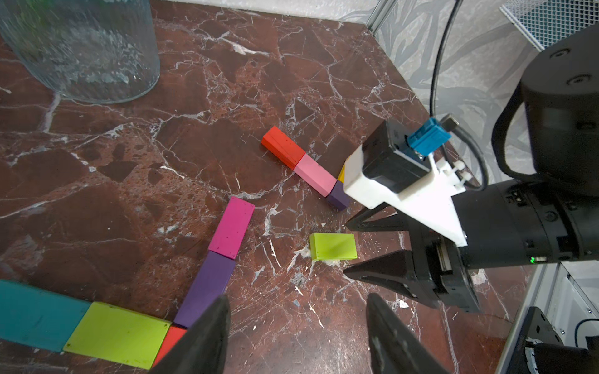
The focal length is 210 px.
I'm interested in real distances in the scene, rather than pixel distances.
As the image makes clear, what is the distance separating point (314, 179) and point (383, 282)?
0.481 ft

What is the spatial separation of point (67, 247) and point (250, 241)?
156 mm

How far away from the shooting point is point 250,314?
8.40 inches

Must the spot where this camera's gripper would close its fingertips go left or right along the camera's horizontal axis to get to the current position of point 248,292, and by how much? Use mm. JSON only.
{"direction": "left", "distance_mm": 52}

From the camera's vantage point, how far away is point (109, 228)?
0.644ft

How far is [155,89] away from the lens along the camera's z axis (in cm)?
27.2

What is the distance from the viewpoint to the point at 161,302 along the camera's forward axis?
0.622 feet

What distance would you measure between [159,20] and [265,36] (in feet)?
0.574

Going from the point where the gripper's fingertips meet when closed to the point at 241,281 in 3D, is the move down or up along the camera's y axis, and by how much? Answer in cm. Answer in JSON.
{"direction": "down", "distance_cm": 4.4}

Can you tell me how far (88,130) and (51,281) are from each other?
0.140 m

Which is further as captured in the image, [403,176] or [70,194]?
[70,194]

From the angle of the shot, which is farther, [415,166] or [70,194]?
[70,194]

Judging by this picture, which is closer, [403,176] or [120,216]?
[403,176]

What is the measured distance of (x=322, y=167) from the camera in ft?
1.084

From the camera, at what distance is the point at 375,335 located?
83 mm

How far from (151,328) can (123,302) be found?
3.6 centimetres

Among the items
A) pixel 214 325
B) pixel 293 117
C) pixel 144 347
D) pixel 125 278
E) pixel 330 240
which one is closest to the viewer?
pixel 214 325

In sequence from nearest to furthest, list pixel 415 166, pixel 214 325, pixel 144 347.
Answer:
pixel 214 325, pixel 415 166, pixel 144 347

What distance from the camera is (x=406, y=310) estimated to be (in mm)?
286

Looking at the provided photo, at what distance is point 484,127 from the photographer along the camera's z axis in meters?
0.545

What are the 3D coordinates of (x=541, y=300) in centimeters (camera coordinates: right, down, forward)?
(48.3, 21.1, 41.4)

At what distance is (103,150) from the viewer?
0.220 metres

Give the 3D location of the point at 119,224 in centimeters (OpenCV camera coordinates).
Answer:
(-17.1, 3.4, 20.0)

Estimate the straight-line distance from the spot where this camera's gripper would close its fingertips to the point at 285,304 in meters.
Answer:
0.153

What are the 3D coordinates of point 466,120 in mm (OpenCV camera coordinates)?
(460, -168, 570)

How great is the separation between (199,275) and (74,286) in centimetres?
9.5

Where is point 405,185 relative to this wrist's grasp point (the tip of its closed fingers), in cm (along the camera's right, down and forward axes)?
(6.5, -5.1, 3.2)
